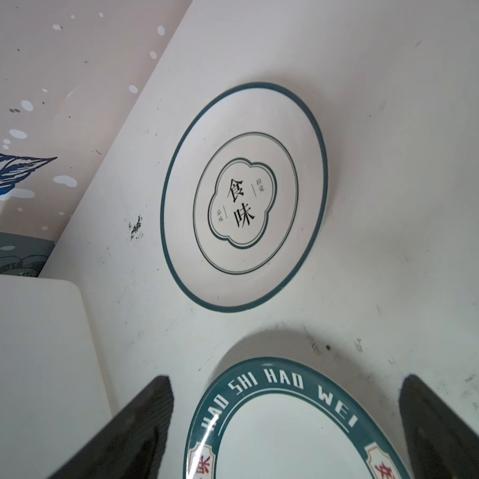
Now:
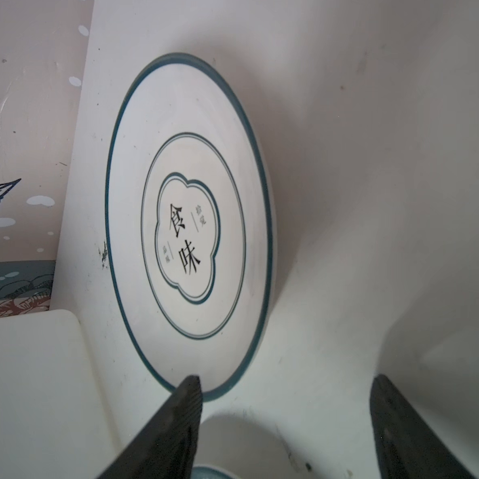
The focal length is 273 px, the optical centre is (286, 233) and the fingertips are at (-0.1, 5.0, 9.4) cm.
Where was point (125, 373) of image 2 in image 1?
[141, 330]
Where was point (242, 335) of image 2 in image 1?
[283, 265]
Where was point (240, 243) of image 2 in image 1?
[292, 202]
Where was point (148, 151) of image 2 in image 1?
[216, 143]
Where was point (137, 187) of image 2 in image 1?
[197, 168]
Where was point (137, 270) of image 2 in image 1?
[185, 230]
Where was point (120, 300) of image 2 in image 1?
[167, 250]
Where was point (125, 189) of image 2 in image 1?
[186, 168]
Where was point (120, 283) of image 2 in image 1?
[168, 238]
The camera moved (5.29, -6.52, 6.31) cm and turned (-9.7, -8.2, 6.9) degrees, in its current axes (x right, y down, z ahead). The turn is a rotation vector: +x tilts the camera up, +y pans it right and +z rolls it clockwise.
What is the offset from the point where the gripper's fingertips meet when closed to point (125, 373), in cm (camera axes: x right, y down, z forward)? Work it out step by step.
Same point in image 1: (141, 330)
Lens distortion: small
Corrected for the turn = (141, 330) rotated by (9.7, 8.2, -6.9) degrees = (202, 289)
Shift in y = 289 - 373 = -84 px
Pixels from centre = 289 - 233 = 56 px
Depth = (focal length * move down - pixels from centre * move ahead) / shift = (273 * (-6.52) - 56 * 6.31) / (-84) = (-1779.96 - 353.36) / (-84) = -2133.32 / (-84) = 25.4 cm
Right of the camera: about -15.1 cm
Down from the camera: about 12.2 cm
Offset = (right, down, depth) - fingertips = (-15.1, 12.2, 25.4) - (-0.1, 5.0, 9.4) = (-15.0, 7.2, 16.0) cm
Would closing now pinch that exact spot? no
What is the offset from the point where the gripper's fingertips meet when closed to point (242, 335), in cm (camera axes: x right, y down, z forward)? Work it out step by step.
Same point in image 1: (283, 265)
Lens distortion: small
Corrected for the turn = (283, 265) rotated by (9.7, 8.2, -6.9) degrees = (323, 216)
Shift in y = 216 - 335 = -119 px
Pixels from centre = 216 - 233 = -17 px
Depth = (focal length * move down - pixels from centre * move ahead) / shift = (273 * (-6.52) - (-17) * 6.31) / (-119) = (-1779.96 - (-107.27)) / (-119) = -1672.69 / (-119) = 14.1 cm
Right of the camera: about -2.3 cm
Down from the camera: about 4.9 cm
Offset = (right, down, depth) - fingertips = (-2.3, 4.9, 14.1) - (-0.1, 5.0, 9.4) = (-2.2, -0.1, 4.7) cm
Would closing now pinch that exact spot? no
